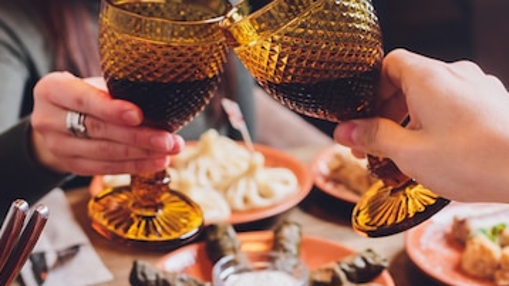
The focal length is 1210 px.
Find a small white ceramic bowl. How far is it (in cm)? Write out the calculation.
Location: (260, 281)
Opposite edges: (213, 281), (307, 282)
Apparent size = sqrt((307 - 213)^2 + (282 - 281)^2) = 94 px
Real size: about 7.4 cm
Depth = focal length * real size / apparent size = 1210 * 7.4 / 94 = 95.3 cm
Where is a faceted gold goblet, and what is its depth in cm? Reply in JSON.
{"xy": [167, 90], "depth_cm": 77.3}
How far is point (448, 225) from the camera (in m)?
1.076
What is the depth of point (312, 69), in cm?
72.0
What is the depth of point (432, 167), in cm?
74.0
